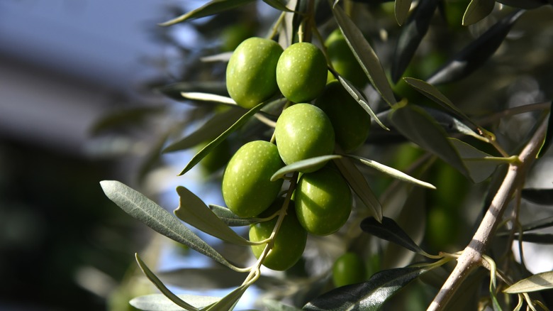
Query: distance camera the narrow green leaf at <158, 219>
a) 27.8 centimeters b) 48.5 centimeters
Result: a) 27.8 centimeters
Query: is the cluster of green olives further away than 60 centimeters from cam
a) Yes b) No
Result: b) No
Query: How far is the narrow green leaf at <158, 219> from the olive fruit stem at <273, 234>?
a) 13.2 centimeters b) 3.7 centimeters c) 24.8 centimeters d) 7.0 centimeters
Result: b) 3.7 centimeters
